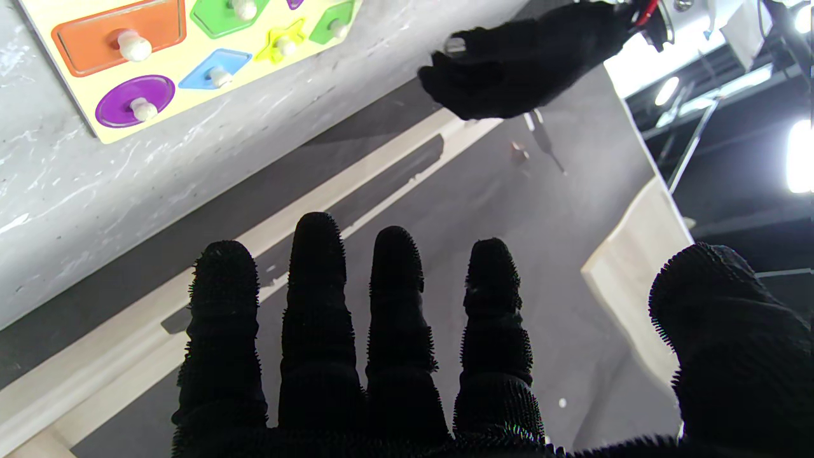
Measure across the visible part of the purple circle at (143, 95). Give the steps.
Physical size: about 4.8 cm
Opposite edges: (98, 121), (171, 80)
Apparent size = sqrt((171 - 98)^2 + (121 - 80)^2) = 84 px
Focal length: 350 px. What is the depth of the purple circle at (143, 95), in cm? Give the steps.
Depth = focal length * physical size / apparent size = 350 * 4.8 / 84 = 20.0 cm
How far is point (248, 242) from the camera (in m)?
0.530
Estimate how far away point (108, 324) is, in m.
0.432
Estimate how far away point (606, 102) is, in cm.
103.5
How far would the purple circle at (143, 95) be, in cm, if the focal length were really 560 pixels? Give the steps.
Depth = focal length * physical size / apparent size = 560 * 4.8 / 84 = 32.0 cm
